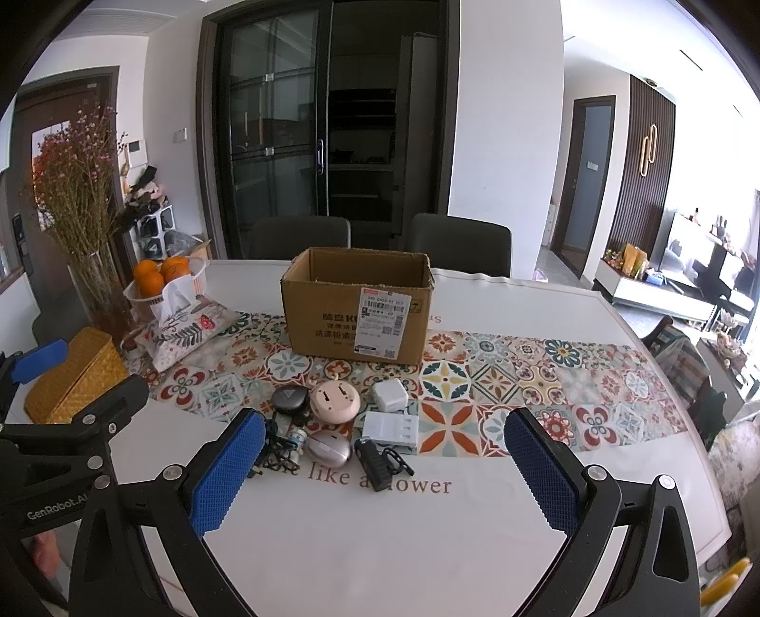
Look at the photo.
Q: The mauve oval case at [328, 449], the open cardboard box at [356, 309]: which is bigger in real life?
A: open cardboard box
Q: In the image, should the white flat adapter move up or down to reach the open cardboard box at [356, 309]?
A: up
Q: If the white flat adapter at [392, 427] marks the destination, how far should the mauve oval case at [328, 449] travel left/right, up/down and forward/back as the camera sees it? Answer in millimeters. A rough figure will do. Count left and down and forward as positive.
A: -82, -14, 47
